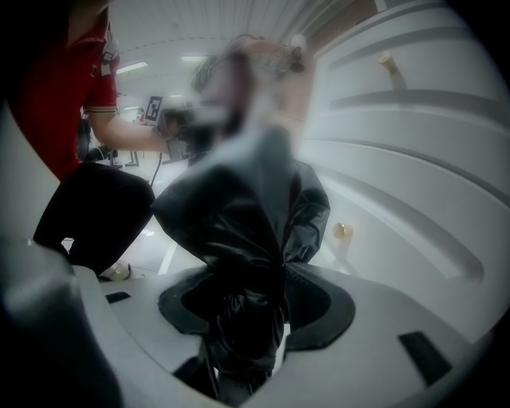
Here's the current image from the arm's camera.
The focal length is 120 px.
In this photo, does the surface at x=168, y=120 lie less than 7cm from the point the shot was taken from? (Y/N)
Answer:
N
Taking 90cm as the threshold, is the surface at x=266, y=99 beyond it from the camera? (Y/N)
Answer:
Y
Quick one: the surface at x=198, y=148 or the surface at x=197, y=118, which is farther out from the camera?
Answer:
the surface at x=198, y=148
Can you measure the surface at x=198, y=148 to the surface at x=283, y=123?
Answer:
72.1cm
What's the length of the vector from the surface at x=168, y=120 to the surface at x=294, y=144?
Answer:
81.5cm
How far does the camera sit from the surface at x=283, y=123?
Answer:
72.7cm
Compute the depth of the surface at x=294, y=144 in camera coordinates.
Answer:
80.6cm
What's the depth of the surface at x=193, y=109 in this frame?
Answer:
17.2cm
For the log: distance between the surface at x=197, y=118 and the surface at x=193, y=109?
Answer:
1.9cm
